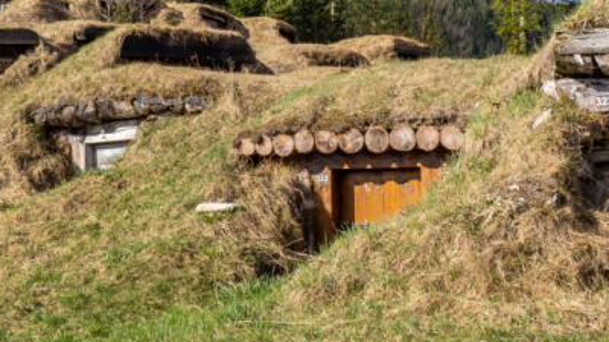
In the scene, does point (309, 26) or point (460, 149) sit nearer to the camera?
point (460, 149)

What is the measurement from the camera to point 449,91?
1250 centimetres

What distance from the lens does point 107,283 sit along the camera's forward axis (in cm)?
1042

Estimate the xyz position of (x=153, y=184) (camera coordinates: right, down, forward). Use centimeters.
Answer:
(-250, 22, 1356)

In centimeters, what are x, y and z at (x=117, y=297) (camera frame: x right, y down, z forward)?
(-227, 153, 1008)

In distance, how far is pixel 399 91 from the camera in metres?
12.8

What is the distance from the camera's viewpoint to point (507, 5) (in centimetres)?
3104

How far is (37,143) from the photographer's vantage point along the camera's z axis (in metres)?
16.3

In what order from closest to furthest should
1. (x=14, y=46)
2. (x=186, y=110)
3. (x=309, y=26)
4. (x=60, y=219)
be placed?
(x=60, y=219), (x=186, y=110), (x=14, y=46), (x=309, y=26)

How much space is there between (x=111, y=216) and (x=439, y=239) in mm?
5767

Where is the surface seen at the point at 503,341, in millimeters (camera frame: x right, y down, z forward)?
(1608, 1382, 7117)

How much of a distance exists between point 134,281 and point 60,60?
14299 mm

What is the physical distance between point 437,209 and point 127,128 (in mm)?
8101

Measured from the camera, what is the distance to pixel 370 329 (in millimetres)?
7788

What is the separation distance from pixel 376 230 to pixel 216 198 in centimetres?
318

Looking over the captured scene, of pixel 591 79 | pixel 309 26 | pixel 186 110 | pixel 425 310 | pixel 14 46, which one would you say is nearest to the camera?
pixel 425 310

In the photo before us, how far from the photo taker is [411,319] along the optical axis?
26.0 feet

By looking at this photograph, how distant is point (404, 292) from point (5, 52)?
60.7 feet

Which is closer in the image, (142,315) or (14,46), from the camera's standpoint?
(142,315)

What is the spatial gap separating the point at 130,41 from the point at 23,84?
10.2 ft

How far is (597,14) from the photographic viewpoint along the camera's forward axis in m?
9.68

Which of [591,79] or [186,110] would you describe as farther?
[186,110]

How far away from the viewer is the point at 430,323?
25.7ft
